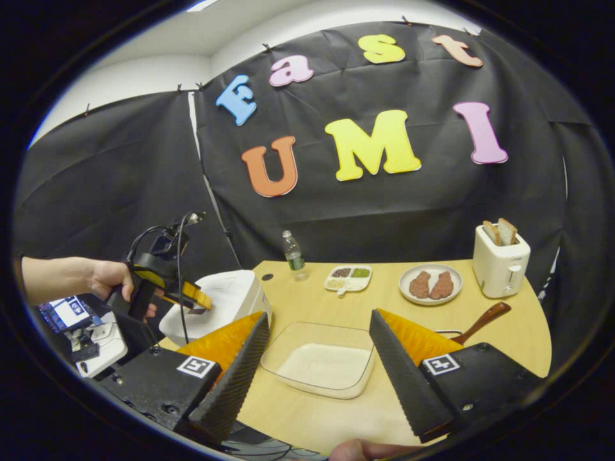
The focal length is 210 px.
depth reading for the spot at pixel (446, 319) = 15.0 inches
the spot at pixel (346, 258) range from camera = 36.4 inches
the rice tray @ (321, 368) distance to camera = 13.7 inches
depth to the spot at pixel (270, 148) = 35.5 inches
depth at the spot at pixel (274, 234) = 40.7 inches
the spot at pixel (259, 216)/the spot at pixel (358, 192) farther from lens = The spot at pixel (259, 216)
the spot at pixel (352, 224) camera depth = 34.2 inches
